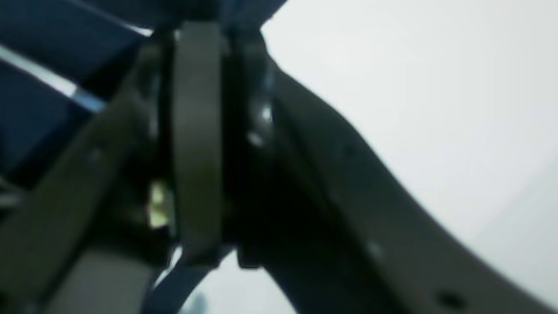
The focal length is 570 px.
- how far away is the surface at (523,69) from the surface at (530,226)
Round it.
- 8 cm
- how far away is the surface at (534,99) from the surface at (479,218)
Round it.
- 7 cm
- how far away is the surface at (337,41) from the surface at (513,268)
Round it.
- 16 cm
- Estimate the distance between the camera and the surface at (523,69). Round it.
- 29 cm
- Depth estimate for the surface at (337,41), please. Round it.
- 24 cm
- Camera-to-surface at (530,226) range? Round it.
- 31 cm
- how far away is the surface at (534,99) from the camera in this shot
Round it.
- 30 cm
